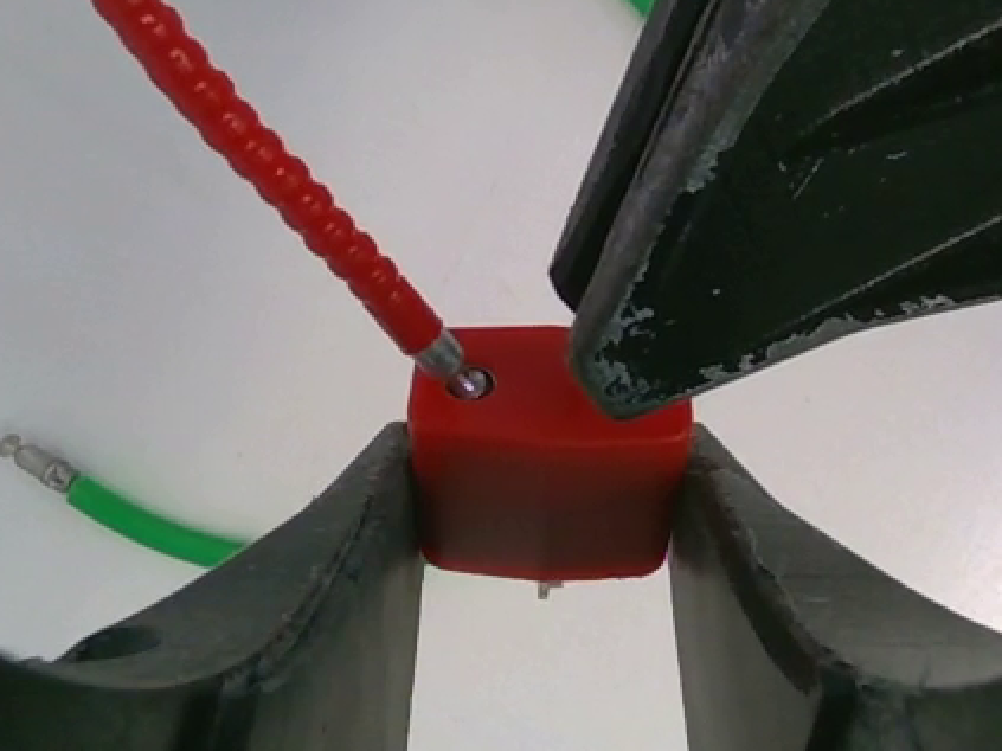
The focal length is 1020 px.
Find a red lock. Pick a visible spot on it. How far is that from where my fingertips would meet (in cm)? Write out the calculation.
Where the fingertips would meet: pixel (549, 445), depth ≈ 14.9 cm
Red lock: pixel (543, 479), depth ≈ 11.9 cm
Ahead = object depth - fingertip depth = 11.9 - 14.9 = -3.0 cm
Right of the fingertips ≈ 0.0 cm
Down from the fingertips ≈ 0.1 cm
Straight-line distance = √(ahead² + right² + down²) = √((-3.0)² + 0.0² + 0.1²) = 3.0 cm
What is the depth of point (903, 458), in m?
0.37
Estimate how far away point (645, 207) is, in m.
0.09
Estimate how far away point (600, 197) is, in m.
0.11
